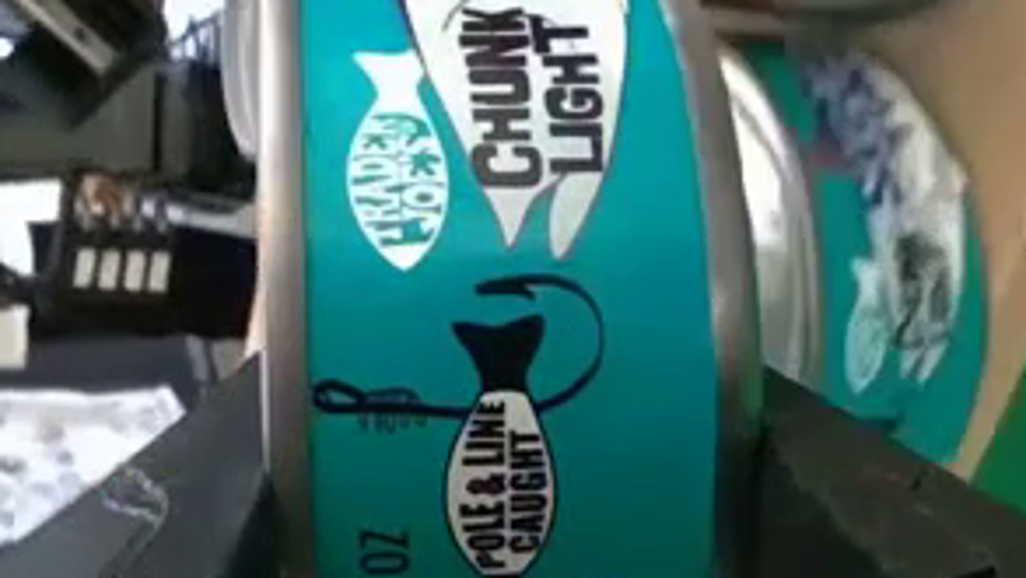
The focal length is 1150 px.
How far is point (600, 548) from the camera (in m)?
0.08
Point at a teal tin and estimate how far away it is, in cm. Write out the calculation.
Pixel: (502, 225)
Endpoints: (269, 351), (753, 305)
Size in the image = √((753 - 269)² + (351 - 305)²) = 486 px
Physical size ≈ 3.4 cm
Distance from the camera = focal length · physical size / size in the image = 1150 · 3.4 / 486 = 8.0 cm
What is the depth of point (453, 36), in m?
0.08
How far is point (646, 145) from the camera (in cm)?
8.0
